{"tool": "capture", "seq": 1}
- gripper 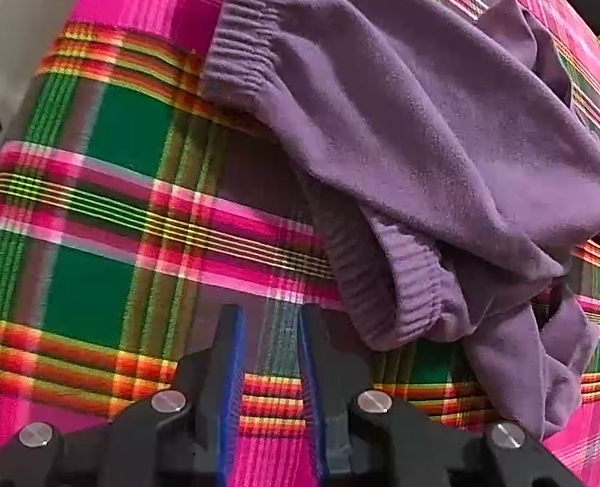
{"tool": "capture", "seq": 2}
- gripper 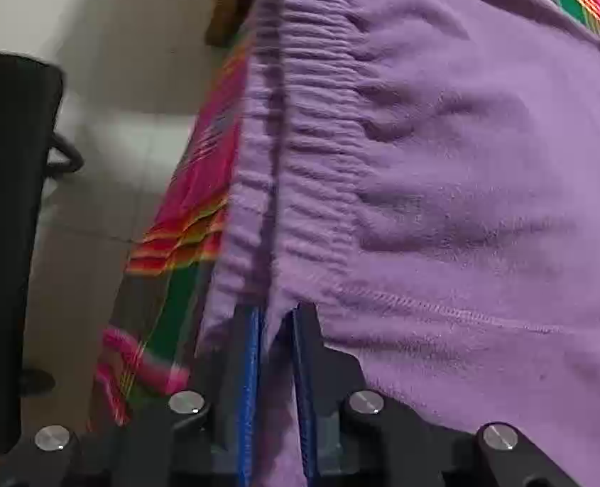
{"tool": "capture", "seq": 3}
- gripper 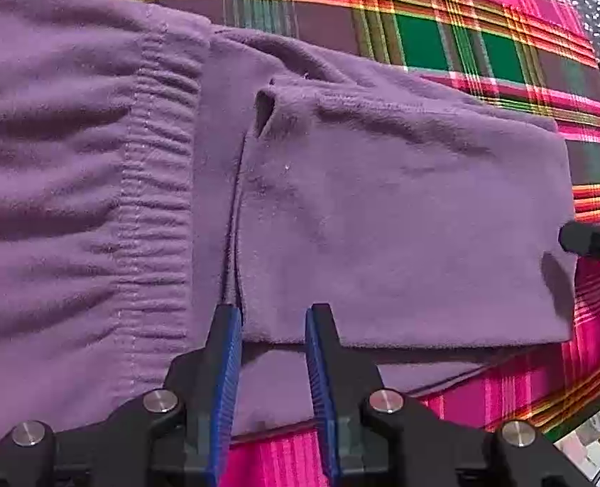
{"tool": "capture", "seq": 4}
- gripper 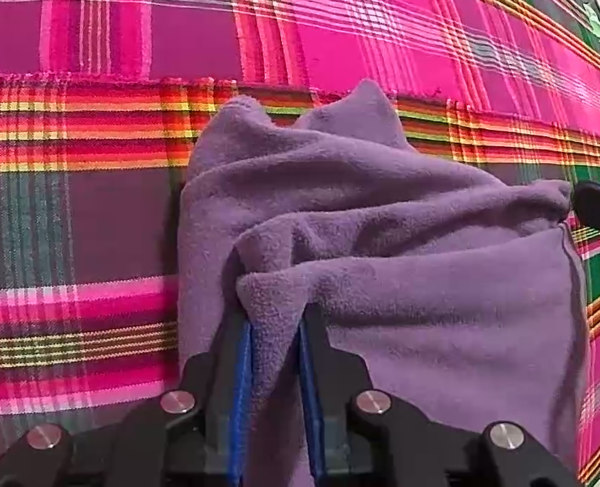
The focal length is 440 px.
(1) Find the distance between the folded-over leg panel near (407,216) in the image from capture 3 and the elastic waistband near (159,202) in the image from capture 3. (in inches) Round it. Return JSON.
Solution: {"value_in": 5}
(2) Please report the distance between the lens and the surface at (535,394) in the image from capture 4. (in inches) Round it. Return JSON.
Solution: {"value_in": 7}
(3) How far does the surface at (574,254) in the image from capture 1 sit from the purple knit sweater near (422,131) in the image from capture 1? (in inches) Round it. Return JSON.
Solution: {"value_in": 11}
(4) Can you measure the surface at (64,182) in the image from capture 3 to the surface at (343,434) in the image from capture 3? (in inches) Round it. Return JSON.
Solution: {"value_in": 5}
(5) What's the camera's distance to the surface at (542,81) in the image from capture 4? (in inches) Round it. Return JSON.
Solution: {"value_in": 12}
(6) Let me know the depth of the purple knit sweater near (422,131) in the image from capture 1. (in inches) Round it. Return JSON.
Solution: {"value_in": 8}
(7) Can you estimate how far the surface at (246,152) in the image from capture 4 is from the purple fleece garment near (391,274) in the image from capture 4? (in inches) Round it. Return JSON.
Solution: {"value_in": 2}
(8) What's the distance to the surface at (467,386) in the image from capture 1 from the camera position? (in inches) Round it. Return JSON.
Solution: {"value_in": 10}
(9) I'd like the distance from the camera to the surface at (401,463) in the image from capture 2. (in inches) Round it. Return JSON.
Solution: {"value_in": 3}
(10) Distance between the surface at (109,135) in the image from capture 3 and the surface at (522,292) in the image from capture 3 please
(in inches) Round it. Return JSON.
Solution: {"value_in": 9}
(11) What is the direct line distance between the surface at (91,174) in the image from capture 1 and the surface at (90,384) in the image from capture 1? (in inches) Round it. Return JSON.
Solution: {"value_in": 4}
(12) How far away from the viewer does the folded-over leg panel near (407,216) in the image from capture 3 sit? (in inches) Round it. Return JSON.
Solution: {"value_in": 8}
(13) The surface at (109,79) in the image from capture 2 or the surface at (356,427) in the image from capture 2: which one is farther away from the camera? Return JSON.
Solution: {"value": "surface at (109,79) in the image from capture 2"}
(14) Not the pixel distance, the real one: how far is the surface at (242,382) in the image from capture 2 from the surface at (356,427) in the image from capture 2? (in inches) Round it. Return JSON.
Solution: {"value_in": 1}
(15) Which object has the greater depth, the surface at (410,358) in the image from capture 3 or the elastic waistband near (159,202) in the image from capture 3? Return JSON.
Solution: {"value": "surface at (410,358) in the image from capture 3"}
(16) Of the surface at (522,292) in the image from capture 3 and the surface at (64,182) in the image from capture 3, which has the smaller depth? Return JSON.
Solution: {"value": "surface at (64,182) in the image from capture 3"}
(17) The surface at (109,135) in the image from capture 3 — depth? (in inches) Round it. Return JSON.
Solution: {"value_in": 6}
